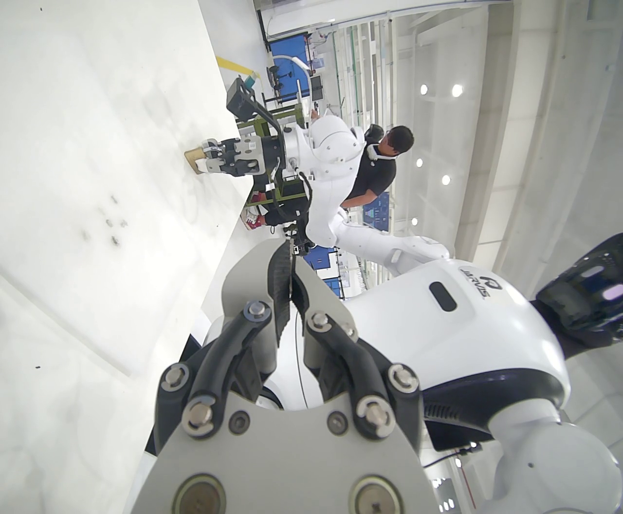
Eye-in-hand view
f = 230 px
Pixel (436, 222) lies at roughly 486 cm from the camera.
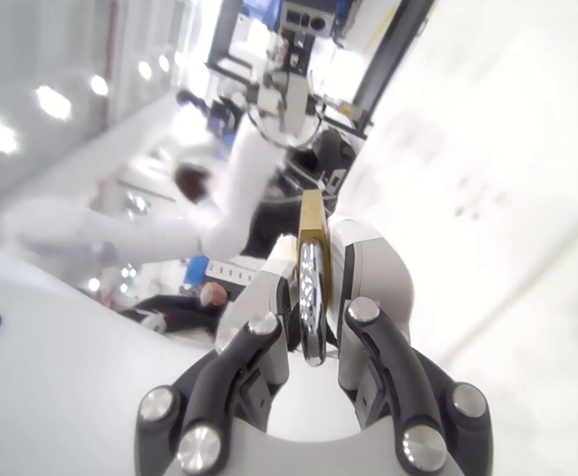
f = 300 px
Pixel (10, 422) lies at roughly 25 cm from the camera.
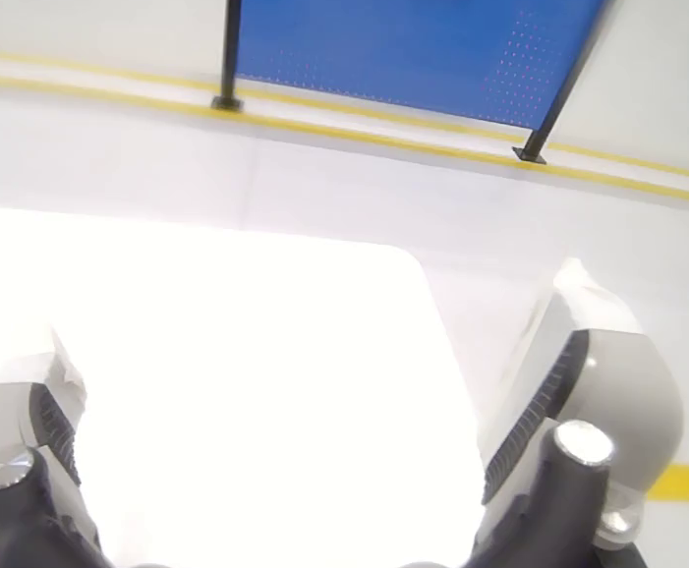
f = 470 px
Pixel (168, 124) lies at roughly 179 cm from the camera.
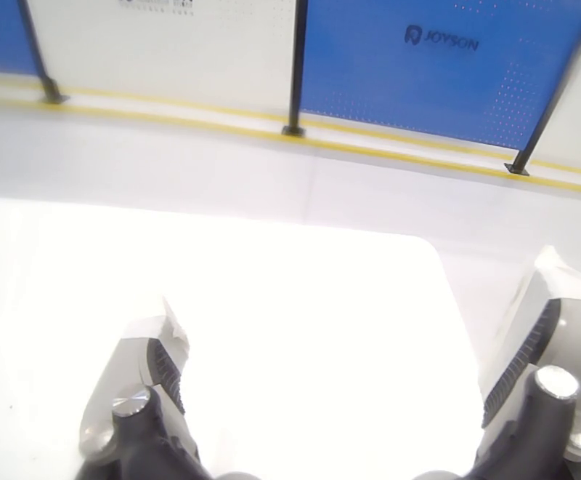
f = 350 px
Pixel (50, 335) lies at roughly 33 cm from the camera.
